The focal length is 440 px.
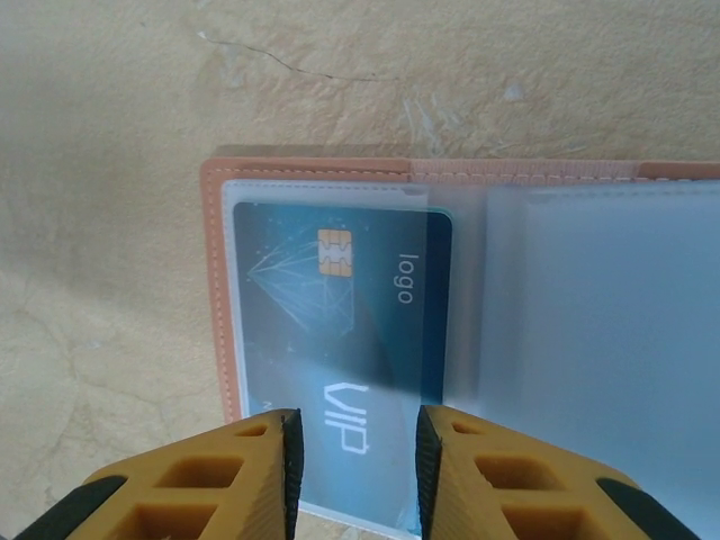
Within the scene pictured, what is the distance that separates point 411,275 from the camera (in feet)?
0.322

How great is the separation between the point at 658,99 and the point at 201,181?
0.109 metres

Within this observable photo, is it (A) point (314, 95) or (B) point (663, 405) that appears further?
(A) point (314, 95)

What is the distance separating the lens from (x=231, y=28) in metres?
0.110

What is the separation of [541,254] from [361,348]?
47 millimetres

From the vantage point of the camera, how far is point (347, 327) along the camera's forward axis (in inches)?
4.31

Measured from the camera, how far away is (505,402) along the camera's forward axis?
98 millimetres

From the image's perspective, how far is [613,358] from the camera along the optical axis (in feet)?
0.281

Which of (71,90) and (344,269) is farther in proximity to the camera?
(71,90)

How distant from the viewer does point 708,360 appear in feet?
0.259

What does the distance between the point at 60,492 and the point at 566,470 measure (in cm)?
23.3

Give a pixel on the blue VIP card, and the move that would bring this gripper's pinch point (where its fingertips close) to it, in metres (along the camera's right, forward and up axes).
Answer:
(338, 304), offset (-0.005, 0.015, 0.025)

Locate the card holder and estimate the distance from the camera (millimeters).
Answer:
[214, 293], 134 millimeters

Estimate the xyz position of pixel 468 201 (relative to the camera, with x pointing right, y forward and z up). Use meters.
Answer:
(0.023, 0.091, 0.013)

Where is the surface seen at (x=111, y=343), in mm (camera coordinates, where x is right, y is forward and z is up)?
(-90, 162, -28)

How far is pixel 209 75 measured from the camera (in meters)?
0.116

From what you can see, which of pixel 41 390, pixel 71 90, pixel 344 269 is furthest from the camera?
pixel 41 390

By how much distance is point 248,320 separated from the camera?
0.122m

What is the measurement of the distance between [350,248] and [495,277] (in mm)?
33
